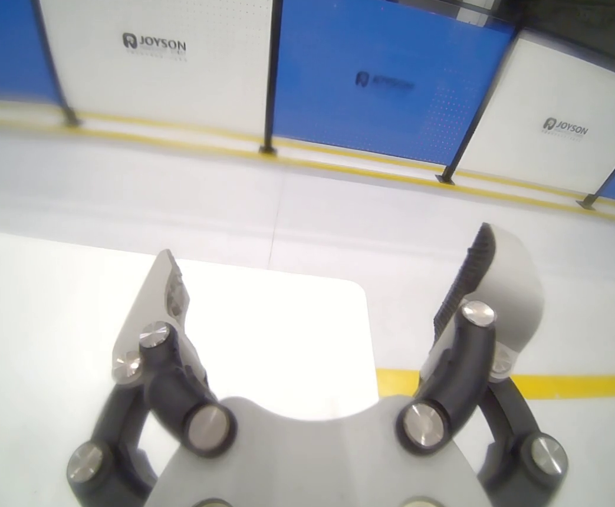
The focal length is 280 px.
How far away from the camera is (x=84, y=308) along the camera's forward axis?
40.7 cm

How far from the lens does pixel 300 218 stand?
158.3cm

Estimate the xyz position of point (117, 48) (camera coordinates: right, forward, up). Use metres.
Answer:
(-1.185, 1.670, 1.267)

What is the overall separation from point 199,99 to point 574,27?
8.248 ft

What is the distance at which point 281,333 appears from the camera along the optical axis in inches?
16.42

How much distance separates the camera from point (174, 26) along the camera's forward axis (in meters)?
1.579

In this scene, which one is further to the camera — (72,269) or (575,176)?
(575,176)

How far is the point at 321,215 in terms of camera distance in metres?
1.619

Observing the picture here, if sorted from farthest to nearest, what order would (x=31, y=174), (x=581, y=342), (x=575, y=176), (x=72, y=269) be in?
(x=575, y=176)
(x=31, y=174)
(x=581, y=342)
(x=72, y=269)

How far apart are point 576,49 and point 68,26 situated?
321.2 centimetres

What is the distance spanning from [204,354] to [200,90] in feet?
6.488

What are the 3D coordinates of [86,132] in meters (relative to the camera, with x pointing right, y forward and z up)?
(-1.492, 1.888, 0.811)

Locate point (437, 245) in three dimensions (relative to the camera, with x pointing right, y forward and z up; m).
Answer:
(0.746, 1.571, 0.049)

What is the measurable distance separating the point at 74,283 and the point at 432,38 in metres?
2.077

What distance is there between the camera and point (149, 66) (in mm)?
1740

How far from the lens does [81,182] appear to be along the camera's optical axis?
1561 mm

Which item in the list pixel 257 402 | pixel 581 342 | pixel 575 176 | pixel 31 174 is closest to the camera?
pixel 257 402

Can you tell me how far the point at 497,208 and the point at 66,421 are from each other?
2.372 metres

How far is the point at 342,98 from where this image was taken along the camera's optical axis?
1828 mm

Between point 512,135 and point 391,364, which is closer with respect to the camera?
point 391,364

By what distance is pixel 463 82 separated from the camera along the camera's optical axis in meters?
1.709

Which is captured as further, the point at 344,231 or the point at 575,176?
the point at 575,176

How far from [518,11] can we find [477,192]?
117.5cm
